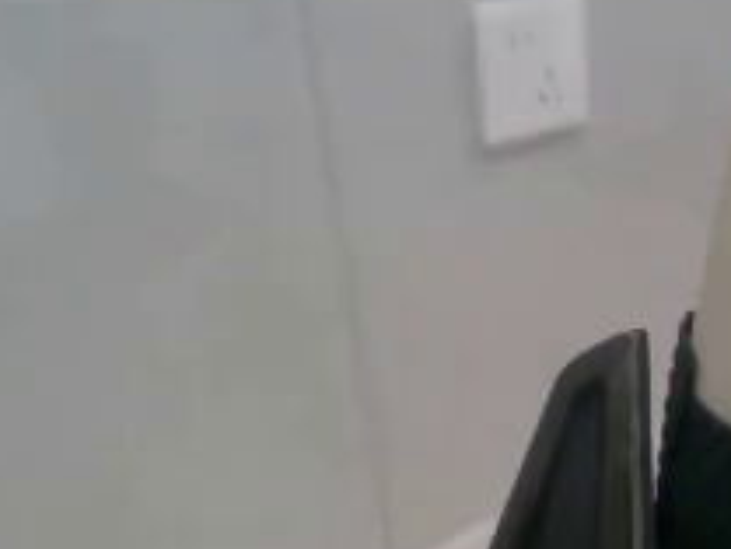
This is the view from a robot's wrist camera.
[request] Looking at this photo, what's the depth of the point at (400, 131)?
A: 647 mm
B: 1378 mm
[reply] A
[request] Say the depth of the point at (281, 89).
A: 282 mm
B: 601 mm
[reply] B
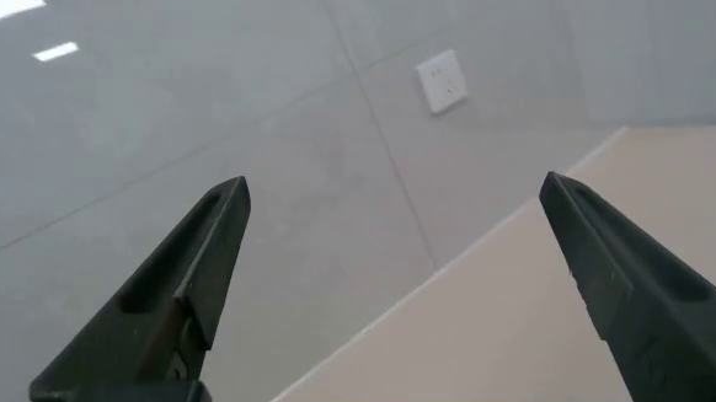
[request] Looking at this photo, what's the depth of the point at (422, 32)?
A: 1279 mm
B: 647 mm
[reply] B
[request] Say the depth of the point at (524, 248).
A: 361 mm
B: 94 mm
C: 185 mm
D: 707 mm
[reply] D
